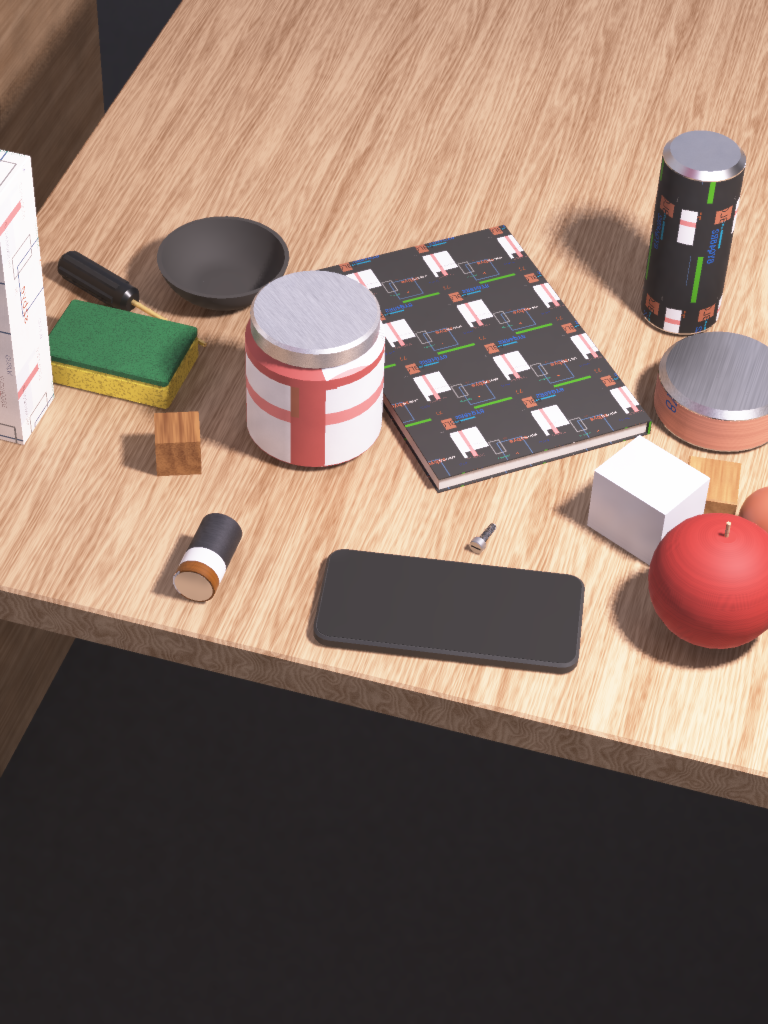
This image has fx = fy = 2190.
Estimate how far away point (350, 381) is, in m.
1.320
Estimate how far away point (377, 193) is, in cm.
157.4
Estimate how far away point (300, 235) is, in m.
1.537
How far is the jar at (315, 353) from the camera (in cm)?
134.8
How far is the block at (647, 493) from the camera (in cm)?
134.0
